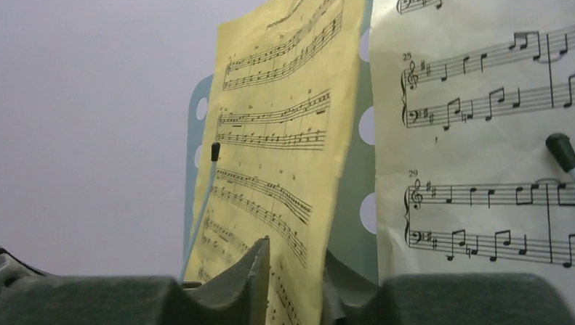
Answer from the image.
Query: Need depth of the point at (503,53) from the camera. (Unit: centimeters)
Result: approx. 11.9 cm
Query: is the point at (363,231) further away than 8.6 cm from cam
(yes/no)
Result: yes
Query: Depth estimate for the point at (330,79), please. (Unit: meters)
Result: approx. 0.115 m
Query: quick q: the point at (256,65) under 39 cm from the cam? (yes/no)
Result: yes
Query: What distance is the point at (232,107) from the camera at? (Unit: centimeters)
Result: approx. 20.8 cm
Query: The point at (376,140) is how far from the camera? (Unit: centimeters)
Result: approx. 15.8 cm
